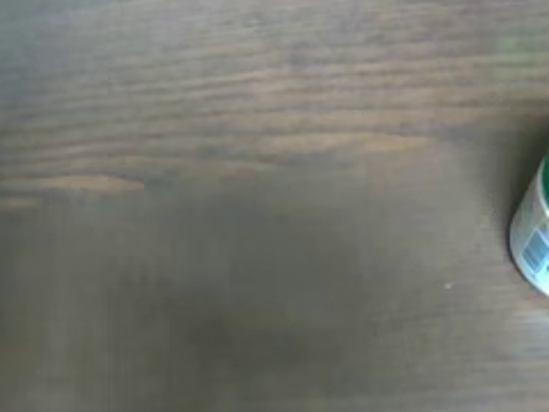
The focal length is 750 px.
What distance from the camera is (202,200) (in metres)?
0.41

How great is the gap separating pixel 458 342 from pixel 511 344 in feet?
0.08

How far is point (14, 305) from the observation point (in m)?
0.38

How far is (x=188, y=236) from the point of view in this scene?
0.40m

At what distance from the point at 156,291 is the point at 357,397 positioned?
114 millimetres

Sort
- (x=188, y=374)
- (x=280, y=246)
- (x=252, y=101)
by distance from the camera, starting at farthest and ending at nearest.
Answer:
(x=252, y=101), (x=280, y=246), (x=188, y=374)

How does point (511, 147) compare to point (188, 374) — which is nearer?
point (188, 374)

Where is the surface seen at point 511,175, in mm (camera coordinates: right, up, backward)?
(122, 15, -408)

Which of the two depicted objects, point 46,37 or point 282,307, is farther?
point 46,37

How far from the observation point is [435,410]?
1.144 feet

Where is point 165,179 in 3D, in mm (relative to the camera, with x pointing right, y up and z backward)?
(-61, 14, -414)

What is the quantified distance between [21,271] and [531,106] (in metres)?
0.29

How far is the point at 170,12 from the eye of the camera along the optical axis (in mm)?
473

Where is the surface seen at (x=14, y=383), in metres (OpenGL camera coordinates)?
(-0.131, -0.089, -0.358)

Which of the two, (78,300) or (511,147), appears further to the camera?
(511,147)

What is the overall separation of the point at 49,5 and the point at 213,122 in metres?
0.15

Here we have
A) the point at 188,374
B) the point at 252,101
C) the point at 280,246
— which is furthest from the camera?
the point at 252,101

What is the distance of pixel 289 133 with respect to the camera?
1.395 feet

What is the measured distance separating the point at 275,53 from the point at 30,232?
0.18 meters

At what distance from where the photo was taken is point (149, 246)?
0.39 metres

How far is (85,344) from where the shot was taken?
36.8cm

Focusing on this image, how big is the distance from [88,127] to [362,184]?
0.16 m

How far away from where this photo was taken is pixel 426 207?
0.40 meters
